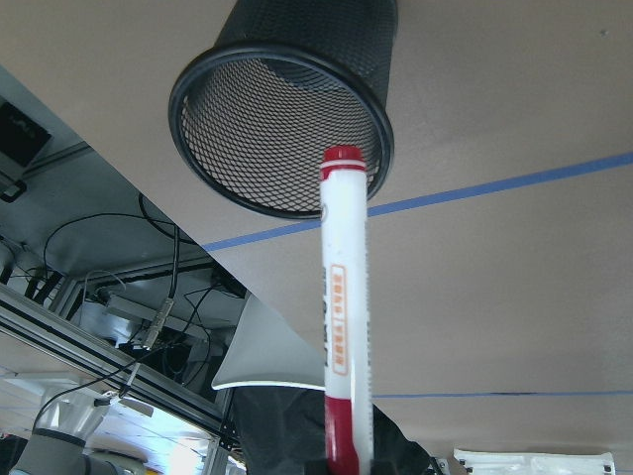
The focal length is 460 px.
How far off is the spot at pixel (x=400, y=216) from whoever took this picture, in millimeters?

364mm

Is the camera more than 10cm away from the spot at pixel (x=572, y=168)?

yes

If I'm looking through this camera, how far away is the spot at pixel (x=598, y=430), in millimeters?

672mm

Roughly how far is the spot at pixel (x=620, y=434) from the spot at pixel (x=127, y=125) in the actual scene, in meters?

0.771m

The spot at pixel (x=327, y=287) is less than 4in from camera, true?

no

